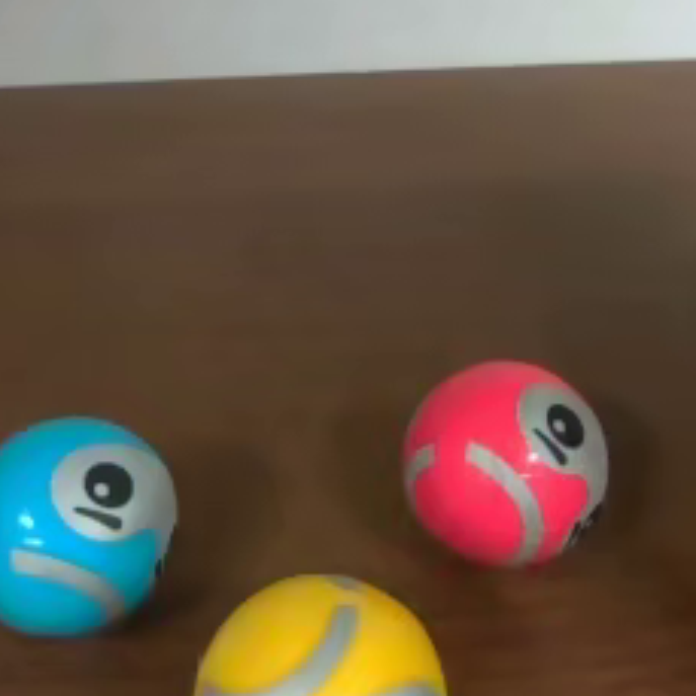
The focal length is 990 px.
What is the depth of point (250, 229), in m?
0.471
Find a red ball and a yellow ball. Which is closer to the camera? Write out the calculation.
Red ball: pixel (506, 457), depth ≈ 26.8 cm
Yellow ball: pixel (317, 670), depth ≈ 20.9 cm
Depths: 20.9 < 26.8
Closer to the camera: yellow ball
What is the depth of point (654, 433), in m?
0.347
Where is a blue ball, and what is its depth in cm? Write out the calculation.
Pixel: (68, 518)
Edges: (66, 420), (66, 636)
Size in pixels = 636 − 420 = 216 px
Real size ≈ 5.6 cm
Distance from the camera = focal length × real size ÷ size in pixels = 990 × 5.6 ÷ 216 = 25.7 cm
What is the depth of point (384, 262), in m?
0.445
